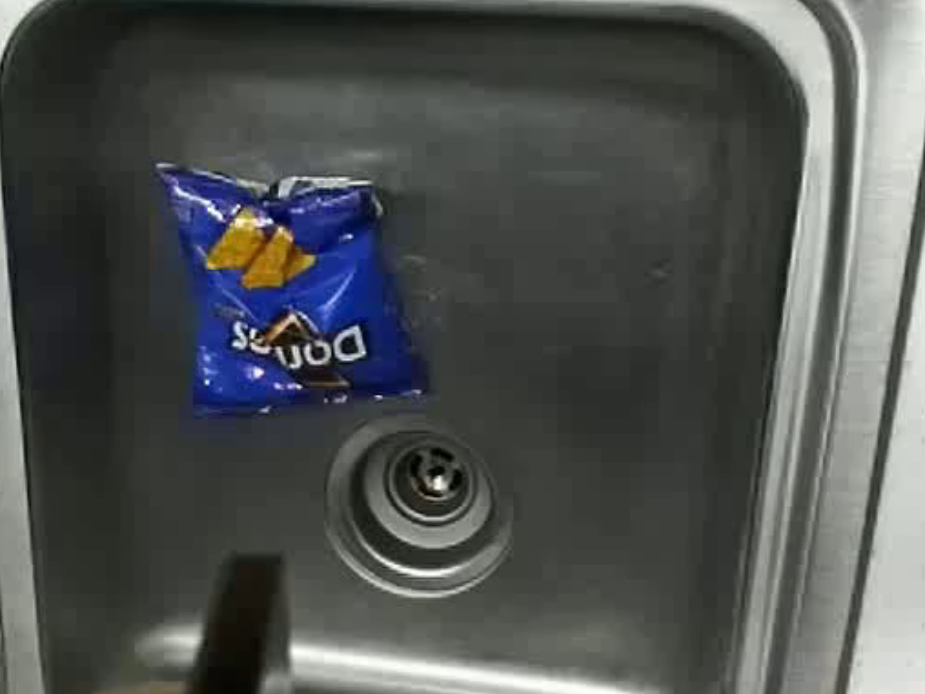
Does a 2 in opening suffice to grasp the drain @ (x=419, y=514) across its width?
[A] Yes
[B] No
B

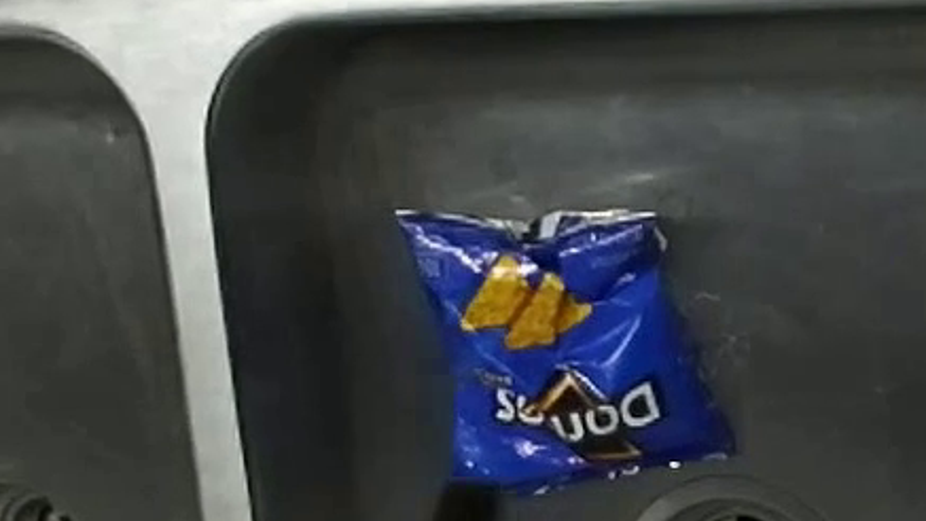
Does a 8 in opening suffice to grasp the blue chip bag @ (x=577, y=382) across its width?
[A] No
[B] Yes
B

